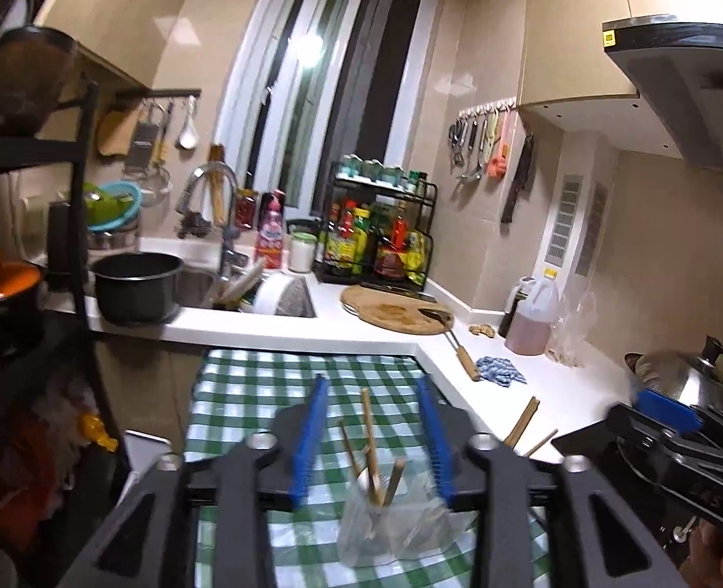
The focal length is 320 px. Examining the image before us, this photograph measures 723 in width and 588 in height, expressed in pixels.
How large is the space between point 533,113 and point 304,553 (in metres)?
1.14

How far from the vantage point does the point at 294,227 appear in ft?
3.89

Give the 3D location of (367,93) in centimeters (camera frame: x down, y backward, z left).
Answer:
(-84.5, -113.4, -1.9)

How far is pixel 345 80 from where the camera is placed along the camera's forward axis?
1.10 m

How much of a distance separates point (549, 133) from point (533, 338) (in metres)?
0.65

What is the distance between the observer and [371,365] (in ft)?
2.35

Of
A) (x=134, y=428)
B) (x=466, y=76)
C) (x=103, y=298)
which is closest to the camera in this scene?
(x=103, y=298)

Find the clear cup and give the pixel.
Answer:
(391, 525)

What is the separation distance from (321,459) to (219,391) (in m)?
0.23

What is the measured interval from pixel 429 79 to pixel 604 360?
125.8 cm

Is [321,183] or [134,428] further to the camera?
[321,183]

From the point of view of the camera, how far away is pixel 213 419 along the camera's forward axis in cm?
44.4

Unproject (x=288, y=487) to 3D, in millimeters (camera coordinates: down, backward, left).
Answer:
(45, -62, 17)

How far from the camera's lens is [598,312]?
801mm

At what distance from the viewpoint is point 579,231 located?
76.4 cm

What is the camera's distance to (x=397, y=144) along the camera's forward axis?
1224 mm

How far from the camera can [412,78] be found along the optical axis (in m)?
1.12

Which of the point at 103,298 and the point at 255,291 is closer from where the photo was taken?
the point at 103,298
